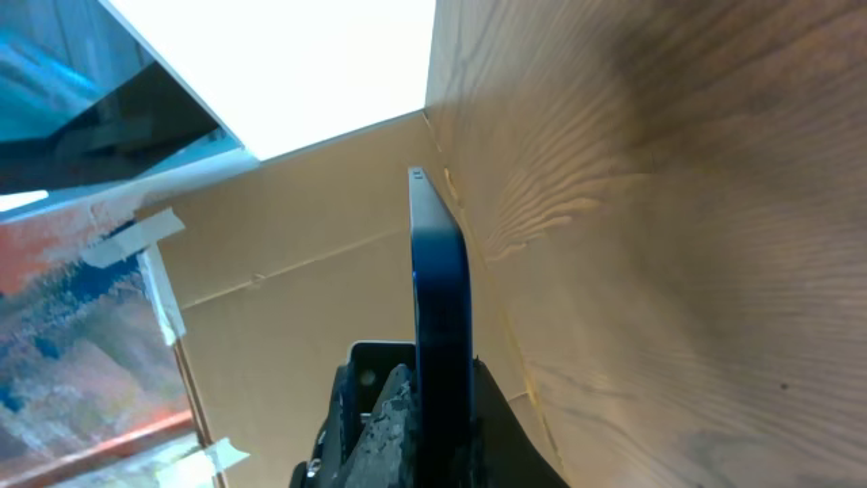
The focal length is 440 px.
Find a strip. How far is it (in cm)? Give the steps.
Position in the image: (160, 224)
Opposite edges: (87, 262), (177, 217)
Span in the image = √((177 - 87)² + (262 - 217)²) = 101 px
True span ≈ 18.1 cm
Depth = focal length · true span / span in the image = 440 · 18.1 / 101 = 78.9 cm
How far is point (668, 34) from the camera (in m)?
0.232
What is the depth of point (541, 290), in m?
0.577
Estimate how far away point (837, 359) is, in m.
0.203
